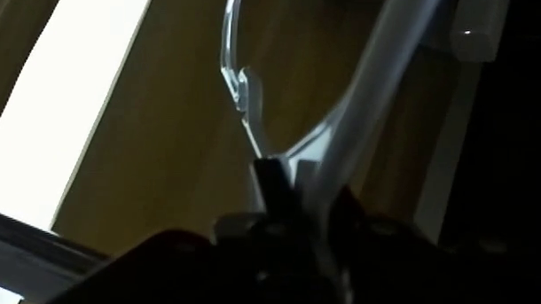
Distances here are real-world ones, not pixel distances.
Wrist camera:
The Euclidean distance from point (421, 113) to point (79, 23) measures 94cm.
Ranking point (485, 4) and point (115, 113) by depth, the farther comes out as point (485, 4).
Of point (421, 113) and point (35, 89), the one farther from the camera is point (421, 113).
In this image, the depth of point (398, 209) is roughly 166cm.
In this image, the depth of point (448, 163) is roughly 175cm.
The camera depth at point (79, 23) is 123cm.
